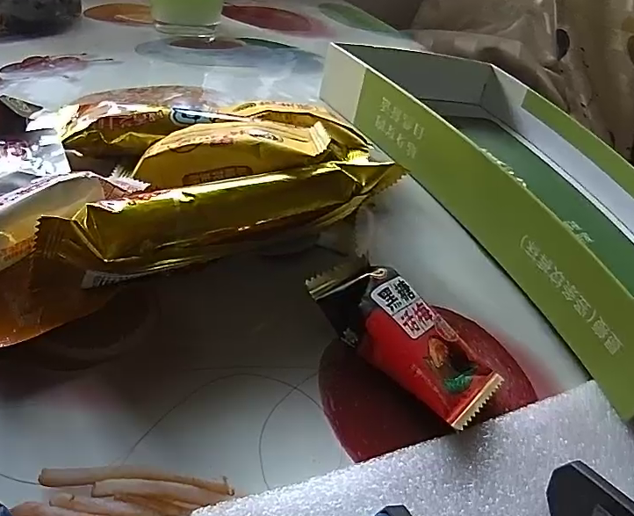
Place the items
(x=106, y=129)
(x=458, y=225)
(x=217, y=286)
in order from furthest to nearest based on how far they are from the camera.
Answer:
(x=458, y=225)
(x=106, y=129)
(x=217, y=286)

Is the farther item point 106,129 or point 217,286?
point 106,129

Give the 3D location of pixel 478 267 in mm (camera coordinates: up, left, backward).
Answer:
(-2, -69, -225)

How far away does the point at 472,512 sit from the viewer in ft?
0.431

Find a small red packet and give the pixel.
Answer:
(421,352)

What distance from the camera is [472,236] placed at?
24.2cm

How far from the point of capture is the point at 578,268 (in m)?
0.190

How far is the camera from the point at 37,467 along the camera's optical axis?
110 mm

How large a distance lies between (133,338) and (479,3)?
816 millimetres

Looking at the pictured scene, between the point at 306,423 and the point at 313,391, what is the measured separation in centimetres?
1.1

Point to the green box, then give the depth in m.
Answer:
[543,212], 0.201 m

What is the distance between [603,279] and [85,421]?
0.588ft

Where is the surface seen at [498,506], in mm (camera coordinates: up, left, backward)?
(-65, -54, -135)

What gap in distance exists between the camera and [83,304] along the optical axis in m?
0.141

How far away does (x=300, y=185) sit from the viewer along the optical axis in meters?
0.178

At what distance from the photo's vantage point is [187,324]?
0.158 meters

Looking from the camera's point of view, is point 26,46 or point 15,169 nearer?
point 15,169

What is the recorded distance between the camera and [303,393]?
151mm

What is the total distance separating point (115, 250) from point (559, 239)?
0.159m
